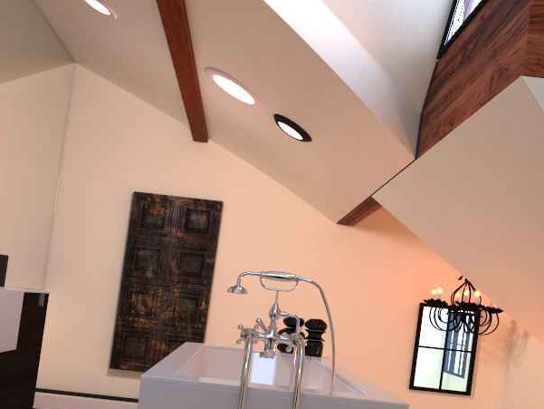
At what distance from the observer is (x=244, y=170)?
19.4 feet

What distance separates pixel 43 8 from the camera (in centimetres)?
488

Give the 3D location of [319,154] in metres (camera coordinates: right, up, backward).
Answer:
(0.25, 0.26, -4.32)

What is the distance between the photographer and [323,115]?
3632mm

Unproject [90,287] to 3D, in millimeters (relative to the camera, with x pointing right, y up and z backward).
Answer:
(-1309, -593, -5741)

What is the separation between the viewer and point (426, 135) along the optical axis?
319cm

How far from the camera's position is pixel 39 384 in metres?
5.64

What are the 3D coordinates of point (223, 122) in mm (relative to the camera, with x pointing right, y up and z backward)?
(-309, 507, -5126)

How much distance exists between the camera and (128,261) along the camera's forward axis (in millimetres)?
5725

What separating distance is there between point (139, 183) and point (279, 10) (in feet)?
10.4

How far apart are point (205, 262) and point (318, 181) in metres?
1.21

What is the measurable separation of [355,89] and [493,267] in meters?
0.87

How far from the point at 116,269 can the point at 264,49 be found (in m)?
2.90

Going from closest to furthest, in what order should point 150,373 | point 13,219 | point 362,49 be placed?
point 150,373 < point 362,49 < point 13,219

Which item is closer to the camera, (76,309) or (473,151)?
(473,151)

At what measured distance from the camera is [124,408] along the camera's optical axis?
541 centimetres

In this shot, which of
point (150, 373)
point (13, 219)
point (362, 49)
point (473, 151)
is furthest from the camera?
point (13, 219)

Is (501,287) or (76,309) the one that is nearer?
(501,287)

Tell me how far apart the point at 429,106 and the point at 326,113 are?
517mm

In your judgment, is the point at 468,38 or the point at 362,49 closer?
the point at 468,38

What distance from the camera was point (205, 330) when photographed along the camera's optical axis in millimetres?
5737

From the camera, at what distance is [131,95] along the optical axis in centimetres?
597

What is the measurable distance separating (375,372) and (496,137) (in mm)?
3591
